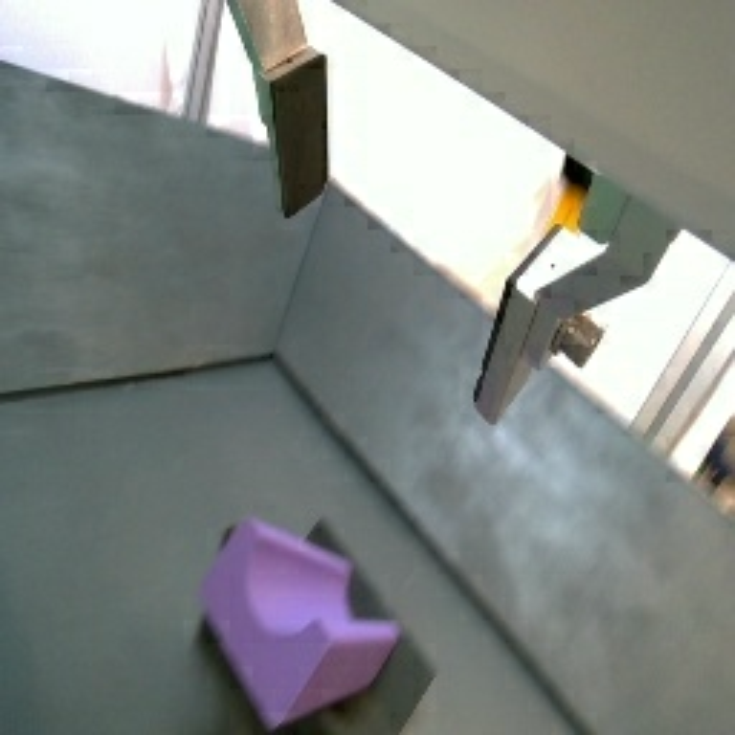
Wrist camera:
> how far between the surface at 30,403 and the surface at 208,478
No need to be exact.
15 centimetres
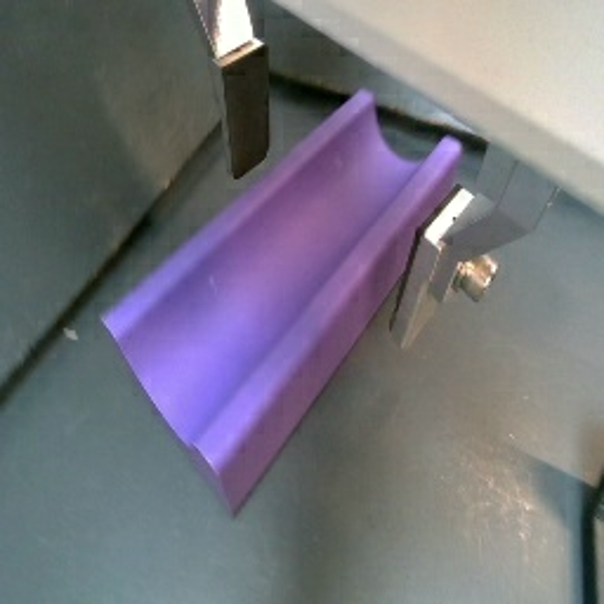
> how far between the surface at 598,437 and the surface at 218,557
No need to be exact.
14 centimetres
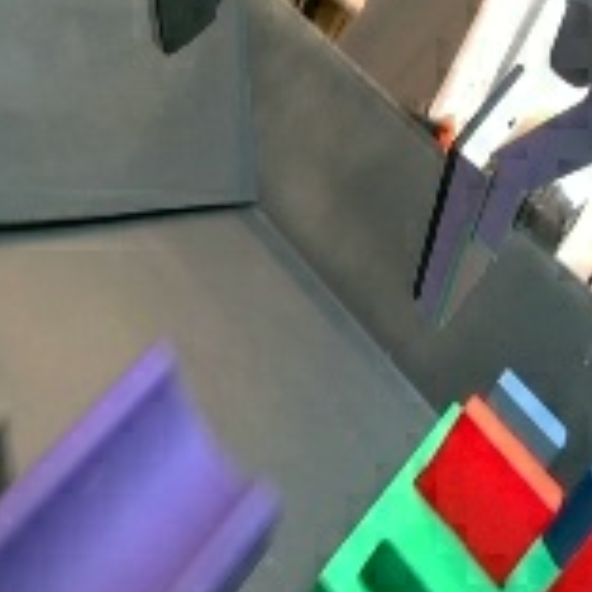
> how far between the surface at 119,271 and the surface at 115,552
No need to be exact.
27 centimetres
